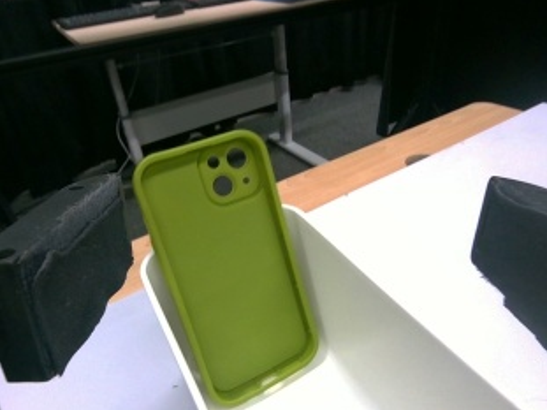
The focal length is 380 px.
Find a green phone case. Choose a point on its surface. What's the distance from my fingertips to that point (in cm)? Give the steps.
Where the fingertips would meet: pixel (308, 214), depth ≈ 11.2 cm
Green phone case: pixel (204, 189), depth ≈ 21.7 cm
Ahead = object depth - fingertip depth = 21.7 - 11.2 = 10.5 cm
Right of the fingertips ≈ -4.9 cm
Down from the fingertips ≈ -1.3 cm
Distance = √(ahead² + right² + down²) = √(10.5² + (-4.9)² + (-1.3)²) = 11.7 cm
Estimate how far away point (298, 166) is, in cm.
182.3
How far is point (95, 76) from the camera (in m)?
1.735
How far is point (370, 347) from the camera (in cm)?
20.2
